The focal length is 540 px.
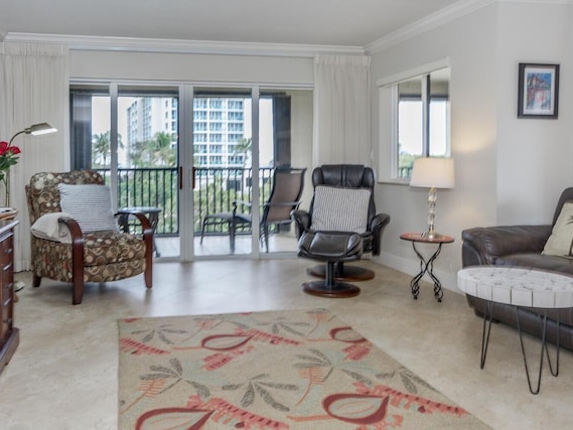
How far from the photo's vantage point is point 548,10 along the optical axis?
420 cm

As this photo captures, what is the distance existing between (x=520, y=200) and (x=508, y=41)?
122 centimetres

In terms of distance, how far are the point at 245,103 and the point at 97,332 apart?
350 cm

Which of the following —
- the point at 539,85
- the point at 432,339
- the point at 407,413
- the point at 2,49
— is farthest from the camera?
the point at 2,49

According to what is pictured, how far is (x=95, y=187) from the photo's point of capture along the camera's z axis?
16.1ft

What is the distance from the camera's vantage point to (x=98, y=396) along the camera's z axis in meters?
2.44

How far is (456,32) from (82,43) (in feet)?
12.1

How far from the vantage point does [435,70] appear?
16.6ft

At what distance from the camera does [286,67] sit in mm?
6150

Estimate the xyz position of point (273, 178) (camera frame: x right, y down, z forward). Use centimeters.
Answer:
(-15, -42, 626)

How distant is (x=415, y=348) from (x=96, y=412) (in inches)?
69.0

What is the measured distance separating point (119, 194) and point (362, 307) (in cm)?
313

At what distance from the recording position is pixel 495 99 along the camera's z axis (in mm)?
4185

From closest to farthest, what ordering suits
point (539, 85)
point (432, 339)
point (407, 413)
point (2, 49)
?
point (407, 413)
point (432, 339)
point (539, 85)
point (2, 49)

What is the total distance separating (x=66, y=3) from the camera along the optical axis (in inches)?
173

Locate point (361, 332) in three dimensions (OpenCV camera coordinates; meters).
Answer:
(0.47, 0.74, 3.42)

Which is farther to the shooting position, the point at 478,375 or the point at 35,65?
the point at 35,65

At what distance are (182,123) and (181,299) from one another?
2413 mm

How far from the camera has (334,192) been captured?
17.2ft

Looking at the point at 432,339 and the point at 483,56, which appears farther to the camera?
the point at 483,56

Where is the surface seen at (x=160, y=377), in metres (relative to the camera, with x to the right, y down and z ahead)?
(-0.62, 0.80, 2.65)

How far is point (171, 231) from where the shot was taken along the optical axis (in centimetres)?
607
